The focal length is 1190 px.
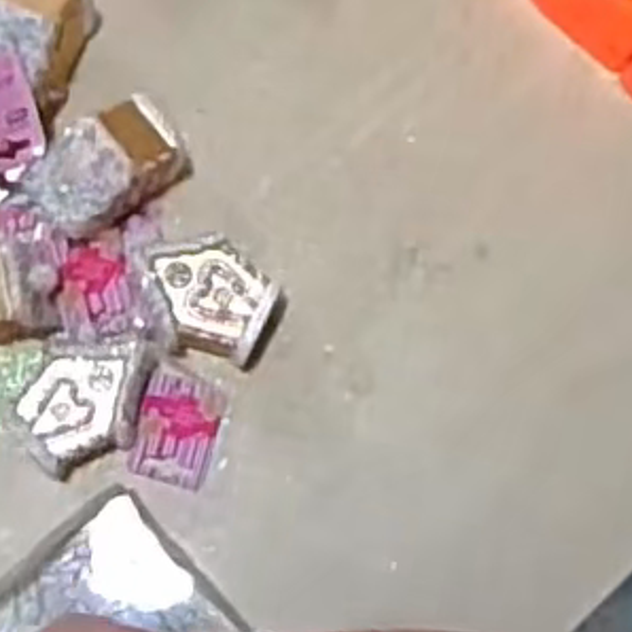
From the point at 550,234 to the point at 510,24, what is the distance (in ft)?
0.424

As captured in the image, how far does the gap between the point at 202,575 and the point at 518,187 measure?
0.962 ft

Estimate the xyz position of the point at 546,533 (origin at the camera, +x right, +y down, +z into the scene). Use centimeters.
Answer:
(13.1, 12.5, 69.1)

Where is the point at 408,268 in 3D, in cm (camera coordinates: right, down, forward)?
(5.4, -2.8, 71.5)

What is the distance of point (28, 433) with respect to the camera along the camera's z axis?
638mm

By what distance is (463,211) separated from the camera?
0.720 metres

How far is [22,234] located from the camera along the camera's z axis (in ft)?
2.265

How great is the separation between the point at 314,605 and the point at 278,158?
0.267m

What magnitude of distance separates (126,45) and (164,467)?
26.2cm

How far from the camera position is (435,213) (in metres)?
0.721

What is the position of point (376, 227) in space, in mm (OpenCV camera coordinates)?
(35, -52, 718)

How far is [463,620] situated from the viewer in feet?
2.248

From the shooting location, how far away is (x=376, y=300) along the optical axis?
710 mm

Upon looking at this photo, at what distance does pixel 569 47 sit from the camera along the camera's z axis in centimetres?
73.0

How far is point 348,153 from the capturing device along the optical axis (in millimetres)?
728

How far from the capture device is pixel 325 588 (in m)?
0.682
